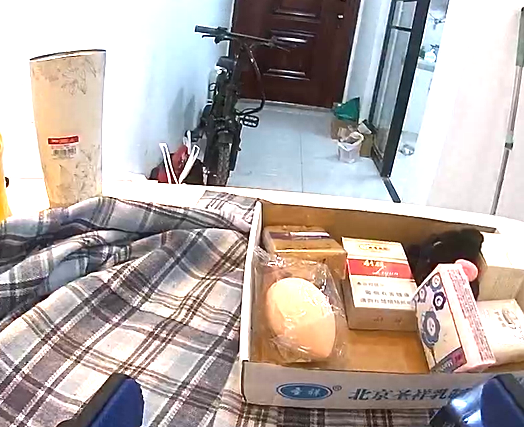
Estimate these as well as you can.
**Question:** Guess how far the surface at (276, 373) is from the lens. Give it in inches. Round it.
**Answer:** Somewhere near 8 inches.

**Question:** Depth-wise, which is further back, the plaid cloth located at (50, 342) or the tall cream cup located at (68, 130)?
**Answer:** The tall cream cup is the farther one.

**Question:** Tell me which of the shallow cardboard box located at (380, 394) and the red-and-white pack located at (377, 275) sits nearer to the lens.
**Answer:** The shallow cardboard box, I think.

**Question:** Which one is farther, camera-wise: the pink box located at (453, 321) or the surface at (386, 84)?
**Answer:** The surface at (386, 84), by depth.

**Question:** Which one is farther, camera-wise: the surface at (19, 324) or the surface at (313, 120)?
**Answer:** The surface at (313, 120) is the more distant one.

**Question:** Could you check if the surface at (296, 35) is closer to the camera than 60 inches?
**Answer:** No.

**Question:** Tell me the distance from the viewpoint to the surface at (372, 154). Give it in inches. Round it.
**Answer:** 114 inches, roughly.

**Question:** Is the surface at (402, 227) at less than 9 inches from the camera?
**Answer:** No.

